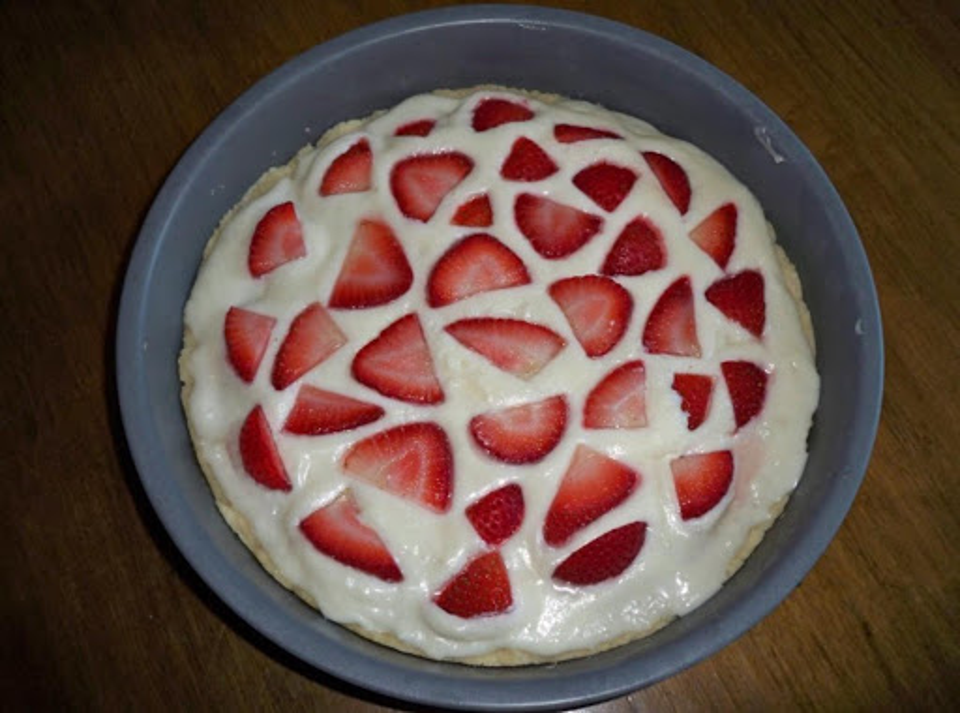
Check whether the width of the sliced strawberry @ x=509, y=342 is under 3.8 centimetres. (yes/no)
=> Yes
Can I get the width of the strawberry tart? Write numbers in words.
=> Twenty-one centimetres
Before I do anything, I need to know how wide the white cream topping is. Write numbers in words.
=> Twenty centimetres
What would a ruler say the sliced strawberry @ x=509, y=342 is, lengthwise? Write numbers in words.
=> Four centimetres
